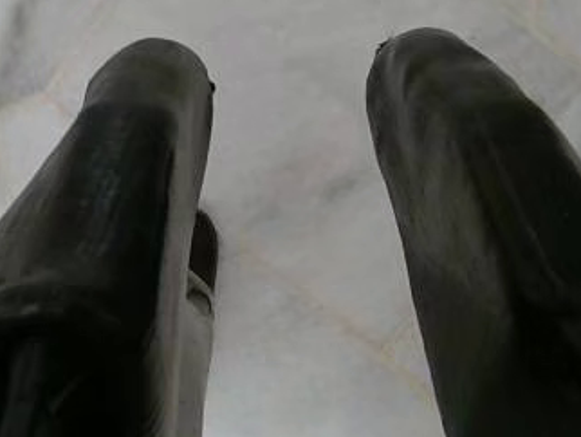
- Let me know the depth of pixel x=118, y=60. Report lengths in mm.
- It's 88mm away.
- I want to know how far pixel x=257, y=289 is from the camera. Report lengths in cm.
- Estimated at 65.9cm.
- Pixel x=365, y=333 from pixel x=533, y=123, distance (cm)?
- Straight line: 60.9cm.
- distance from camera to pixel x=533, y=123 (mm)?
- It's 74mm away.
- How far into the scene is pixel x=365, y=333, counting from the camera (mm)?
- Pixel x=365, y=333 sits about 672mm away.
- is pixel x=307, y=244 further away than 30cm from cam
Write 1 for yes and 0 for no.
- 1
